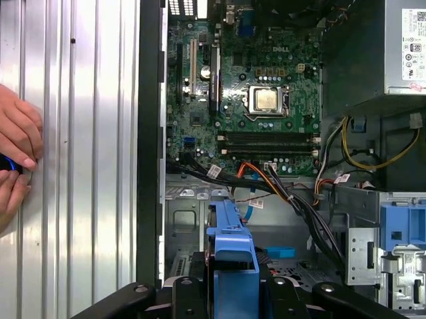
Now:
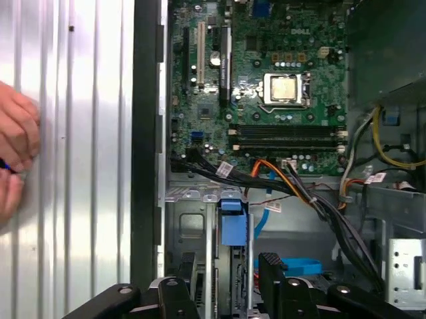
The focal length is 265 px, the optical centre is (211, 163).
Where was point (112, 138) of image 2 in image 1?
[111, 142]
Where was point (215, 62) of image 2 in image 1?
[206, 75]
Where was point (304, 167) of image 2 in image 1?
[284, 168]
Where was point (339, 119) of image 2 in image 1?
[314, 127]
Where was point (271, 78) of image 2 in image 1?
[255, 90]
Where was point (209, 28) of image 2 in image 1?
[200, 45]
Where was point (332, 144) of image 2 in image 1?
[308, 149]
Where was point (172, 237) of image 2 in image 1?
[167, 232]
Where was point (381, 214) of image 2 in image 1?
[346, 209]
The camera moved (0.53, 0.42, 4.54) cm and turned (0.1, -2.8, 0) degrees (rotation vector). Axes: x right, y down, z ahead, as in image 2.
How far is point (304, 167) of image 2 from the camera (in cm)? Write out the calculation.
In image 1: (284, 168)
Lens distortion: small
With the camera's turn undone = (284, 168) rotated by (-0.1, 2.8, 0) degrees = (298, 169)
Disparity in x = 298 − 304 = -6 px, too small to triangulate
Estimated depth ≈ 36.2 cm
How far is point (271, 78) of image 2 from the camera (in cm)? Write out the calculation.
In image 1: (255, 90)
Lens distortion: small
With the camera's turn undone = (255, 90) rotated by (-0.1, 2.8, 0) degrees = (268, 90)
Disparity in y = 90 − 78 = 12 px
Pixels from centre = 90 − 163 = -73 px
Depth = (focal length × move down − pixels from centre × move ahead) ÷ disparity = (265 × 0.42 − (-73) × 4.54) ÷ 12 = (111.3 − (-331.42)) ÷ 12 = 442.72 ÷ 12 = 36.9 cm
